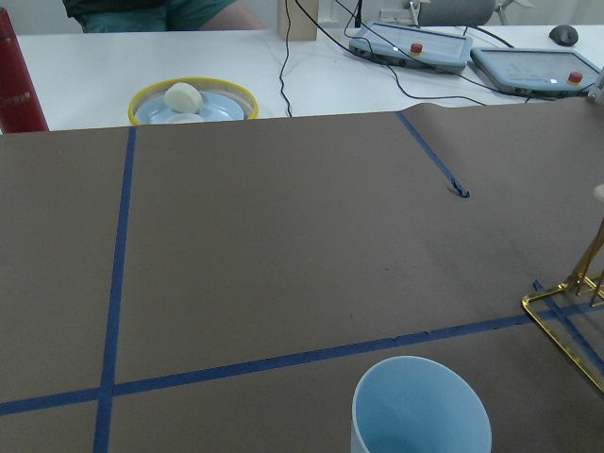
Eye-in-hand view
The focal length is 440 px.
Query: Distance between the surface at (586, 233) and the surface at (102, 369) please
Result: 0.524 metres
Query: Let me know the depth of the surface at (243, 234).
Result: 0.472 metres
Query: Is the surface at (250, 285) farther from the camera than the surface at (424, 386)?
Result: yes
